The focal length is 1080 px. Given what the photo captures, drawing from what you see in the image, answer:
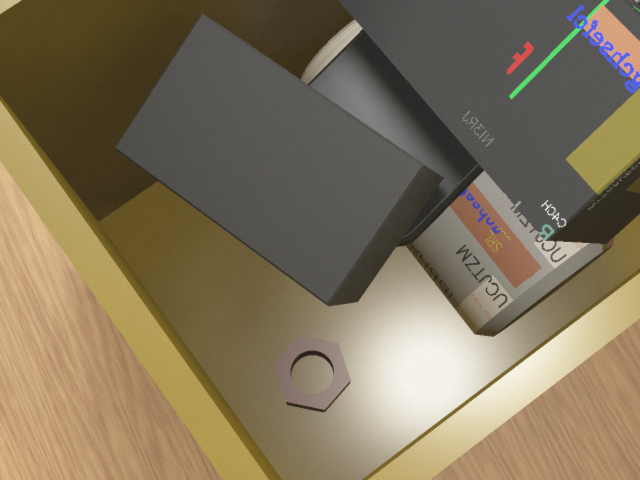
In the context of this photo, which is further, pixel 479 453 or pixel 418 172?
pixel 479 453

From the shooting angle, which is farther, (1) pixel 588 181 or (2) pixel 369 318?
(2) pixel 369 318

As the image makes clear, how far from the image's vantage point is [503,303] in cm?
46.2

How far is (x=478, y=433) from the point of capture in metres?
0.302

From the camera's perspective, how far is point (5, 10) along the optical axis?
33.3cm

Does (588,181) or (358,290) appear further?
(358,290)

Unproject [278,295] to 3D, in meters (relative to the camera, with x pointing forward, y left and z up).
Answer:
(0.532, 0.021, -0.027)

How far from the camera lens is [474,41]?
368 mm

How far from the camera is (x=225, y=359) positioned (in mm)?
524

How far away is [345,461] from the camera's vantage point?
513 mm

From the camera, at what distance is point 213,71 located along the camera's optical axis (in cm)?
36.5

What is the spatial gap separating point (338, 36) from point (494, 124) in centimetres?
14.1

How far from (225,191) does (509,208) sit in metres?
0.149

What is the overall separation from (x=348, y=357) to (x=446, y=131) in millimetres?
159

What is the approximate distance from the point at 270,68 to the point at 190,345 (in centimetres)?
20.4

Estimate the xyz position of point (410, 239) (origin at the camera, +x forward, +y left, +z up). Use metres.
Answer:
(0.398, -0.034, 0.000)

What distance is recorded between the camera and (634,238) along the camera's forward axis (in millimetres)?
539
